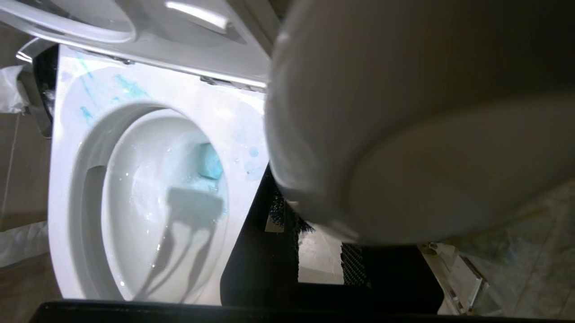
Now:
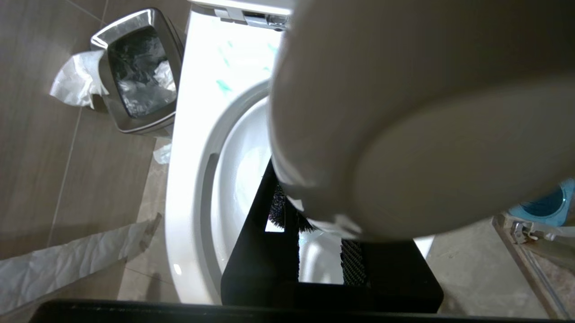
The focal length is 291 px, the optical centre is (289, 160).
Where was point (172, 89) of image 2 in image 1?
hidden
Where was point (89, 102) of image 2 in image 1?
[20, 110]
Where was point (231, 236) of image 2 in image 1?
[122, 236]
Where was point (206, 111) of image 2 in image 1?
[76, 133]
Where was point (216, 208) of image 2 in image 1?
[106, 212]
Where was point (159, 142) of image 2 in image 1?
hidden
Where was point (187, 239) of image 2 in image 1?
[66, 240]
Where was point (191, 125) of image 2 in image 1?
[66, 145]
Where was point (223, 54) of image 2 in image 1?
[86, 83]
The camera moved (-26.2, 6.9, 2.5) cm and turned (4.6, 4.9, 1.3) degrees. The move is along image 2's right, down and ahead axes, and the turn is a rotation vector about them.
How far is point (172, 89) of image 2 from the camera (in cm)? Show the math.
Same point in image 1: hidden, so can't triangulate
Depth by eye ≈ 62.8 cm
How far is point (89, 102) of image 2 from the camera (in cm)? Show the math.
Same point in image 1: (20, 110)
Lens distortion: small
Corrected for the turn = (20, 110) rotated by (-4.6, -4.9, -1.3) degrees = (-28, 137)
Shift in x = -28 − 89 = -117 px
Pixels from centre = -28 − 289 = -317 px
Depth = (focal length × move right − pixels from centre × move ahead) / shift = (291 × (-26.2) − (-317) × 2.5) / (-117) = (-7624.2 − (-792.5)) / (-117) = -6831.7 / (-117) = 58.4 cm
